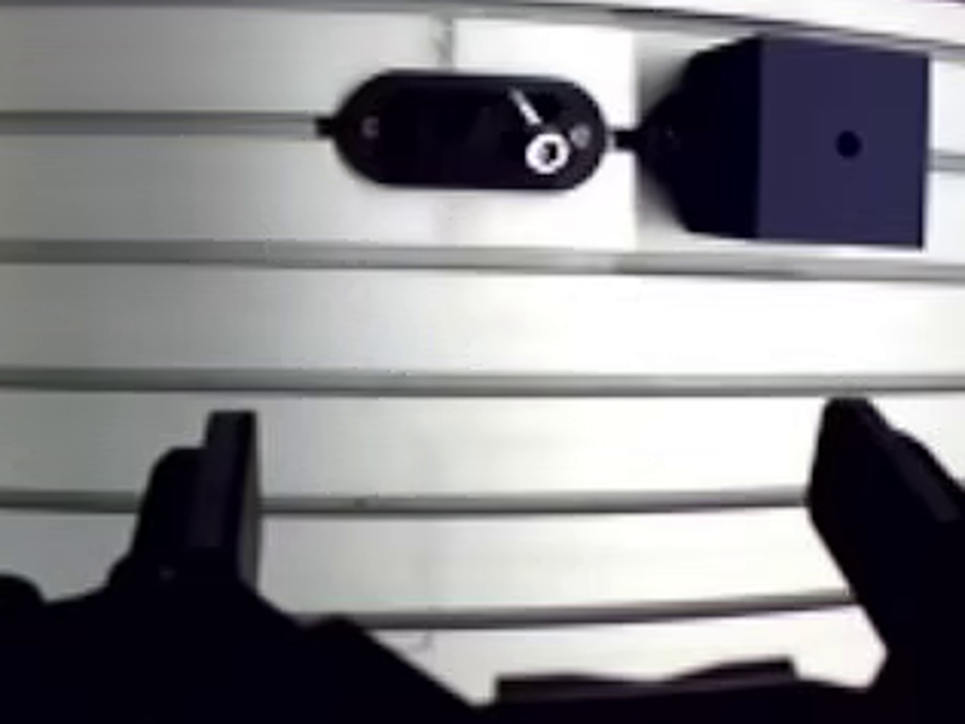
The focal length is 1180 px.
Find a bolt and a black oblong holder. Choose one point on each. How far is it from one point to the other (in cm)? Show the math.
Bolt: pixel (551, 160), depth ≈ 44.9 cm
Black oblong holder: pixel (438, 132), depth ≈ 44.6 cm
Gap across the image ≈ 4.5 cm
Depth gap = 44.9 - 44.6 = 0.3 cm
Straight-line distance = sqrt(gap across the image^2 + depth gap^2) = sqrt(4.5^2 + 0.3^2) = 4.5 cm
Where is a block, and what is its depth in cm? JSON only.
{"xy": [792, 145], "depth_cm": 39.7}
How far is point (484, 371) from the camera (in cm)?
46.7
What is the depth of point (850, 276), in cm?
47.9
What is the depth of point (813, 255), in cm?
47.6
